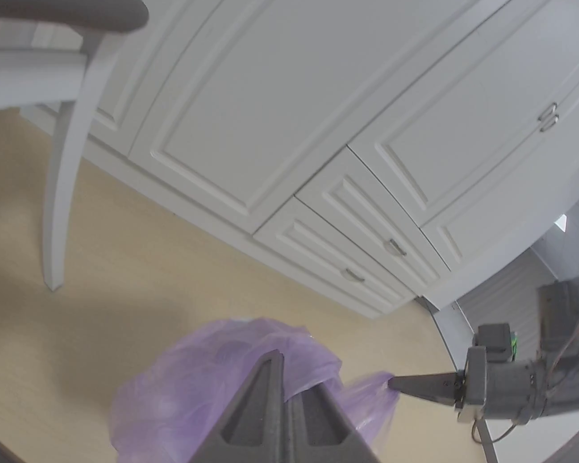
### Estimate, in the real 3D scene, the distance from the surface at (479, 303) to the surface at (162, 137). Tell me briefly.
Roughly 7554 mm in a straight line.

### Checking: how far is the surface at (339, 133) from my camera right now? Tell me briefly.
That's 505 mm.

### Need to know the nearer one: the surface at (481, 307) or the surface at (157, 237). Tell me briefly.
Closer: the surface at (157, 237)

